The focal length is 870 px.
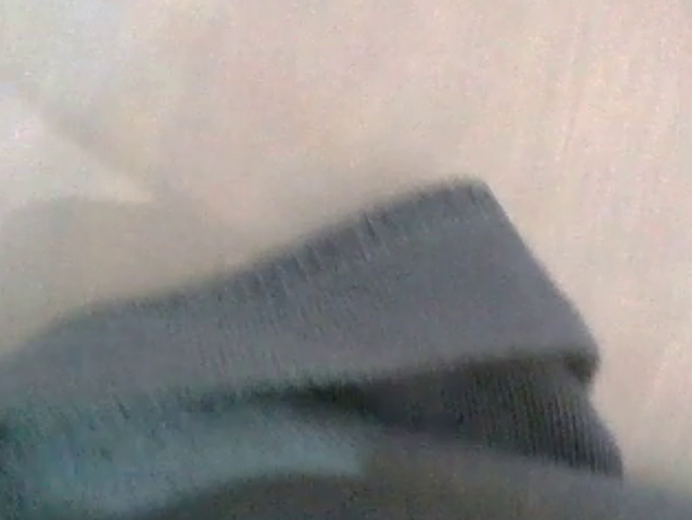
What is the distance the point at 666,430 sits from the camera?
109 mm

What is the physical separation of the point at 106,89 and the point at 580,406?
0.06 m

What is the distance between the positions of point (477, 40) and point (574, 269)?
30 millimetres

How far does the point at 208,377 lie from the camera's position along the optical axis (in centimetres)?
8.7

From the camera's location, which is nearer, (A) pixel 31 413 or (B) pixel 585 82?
(A) pixel 31 413

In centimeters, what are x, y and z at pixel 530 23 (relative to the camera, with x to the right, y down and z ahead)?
(2.2, -2.9, 10.7)

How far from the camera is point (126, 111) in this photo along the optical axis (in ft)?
0.31

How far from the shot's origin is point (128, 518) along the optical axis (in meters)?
0.09

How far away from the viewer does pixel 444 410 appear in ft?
0.32

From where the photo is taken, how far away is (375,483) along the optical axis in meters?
0.09

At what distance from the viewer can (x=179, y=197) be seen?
0.09 meters

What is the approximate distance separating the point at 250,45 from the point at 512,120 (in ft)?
0.11

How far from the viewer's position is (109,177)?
93 millimetres

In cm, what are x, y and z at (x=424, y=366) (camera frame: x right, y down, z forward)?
(0.9, 1.2, 9.4)

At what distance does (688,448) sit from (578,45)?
5.4 centimetres

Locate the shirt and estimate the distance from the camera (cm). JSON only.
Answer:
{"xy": [360, 386], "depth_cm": 9.4}
